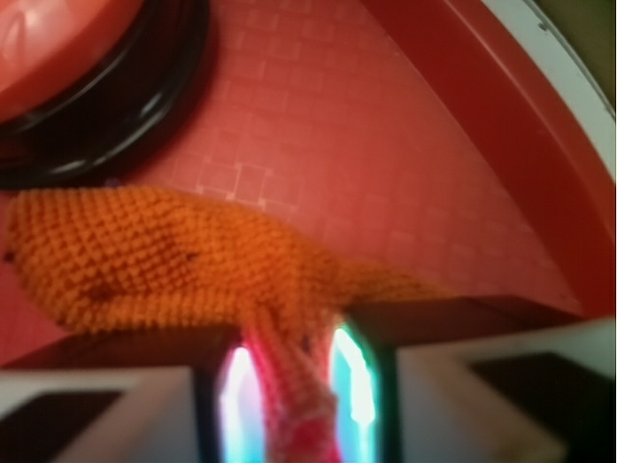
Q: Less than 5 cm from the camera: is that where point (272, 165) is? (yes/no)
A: no
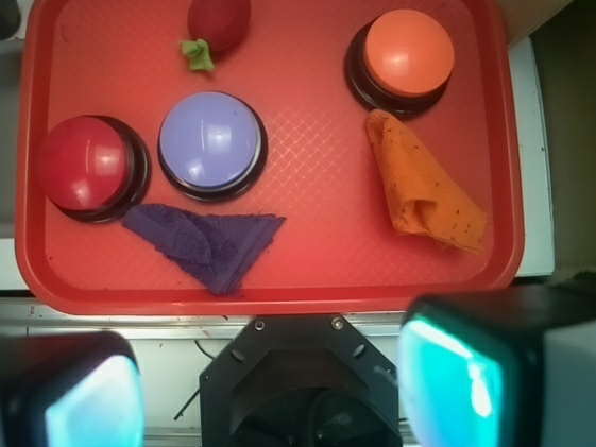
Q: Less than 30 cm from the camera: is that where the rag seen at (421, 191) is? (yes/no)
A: yes
